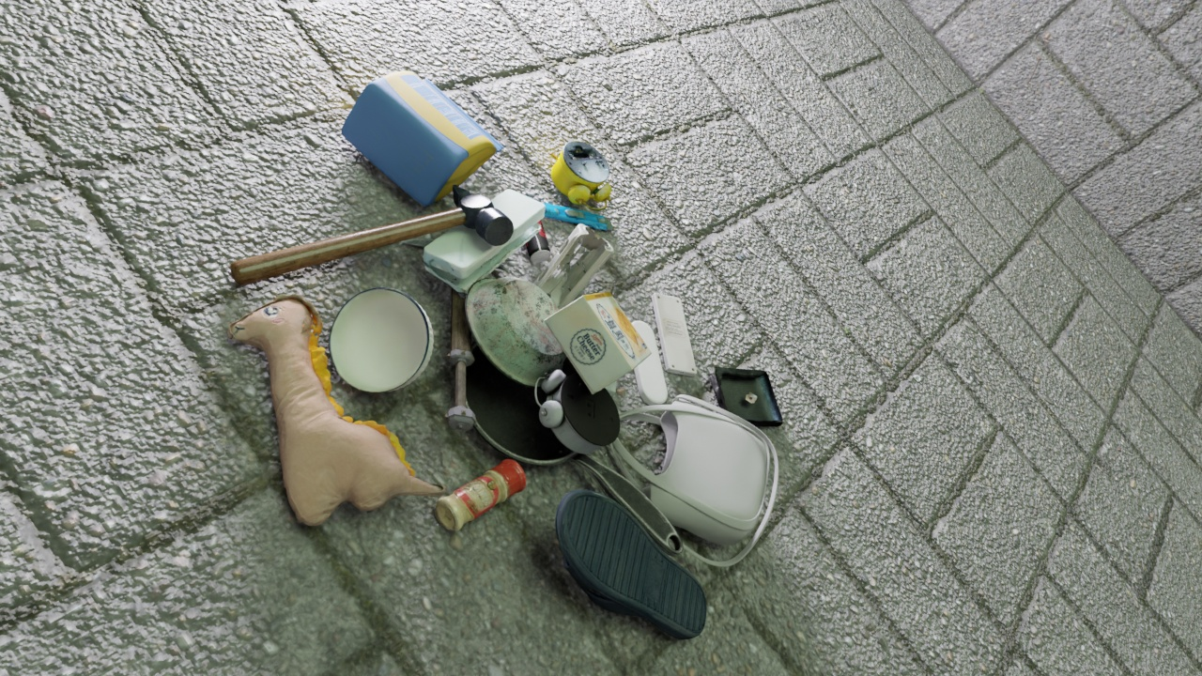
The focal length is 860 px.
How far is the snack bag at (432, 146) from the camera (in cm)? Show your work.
Edges: (366, 86), (468, 177)
True size across the line of sight ~ 19.0 cm
Apparent size = sqrt((468 - 366)**2 + (177 - 86)**2) = 137 px
Distance from the camera = focal length * true size / apparent size = 860 * 19.0 / 137 = 119.3 cm
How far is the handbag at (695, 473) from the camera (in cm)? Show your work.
Edges: (637, 407), (744, 558)
True size across the line of sight ~ 24.1 cm
Apparent size = sqrt((744 - 637)**2 + (558 - 407)**2) = 185 px
Distance from the camera = focal length * true size / apparent size = 860 * 24.1 / 185 = 112.0 cm
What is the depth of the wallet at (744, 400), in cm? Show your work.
Edges: (716, 397), (775, 397)
True size across the line of sight ~ 8.9 cm
Apparent size = 775 - 716 = 59 px
Distance from the camera = focal length * true size / apparent size = 860 * 8.9 / 59 = 129.7 cm
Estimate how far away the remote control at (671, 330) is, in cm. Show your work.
Edges: (664, 294), (682, 375)
True size across the line of sight ~ 12.4 cm
Apparent size = sqrt((682 - 664)**2 + (375 - 294)**2) = 83 px
Distance from the camera = focal length * true size / apparent size = 860 * 12.4 / 83 = 128.5 cm
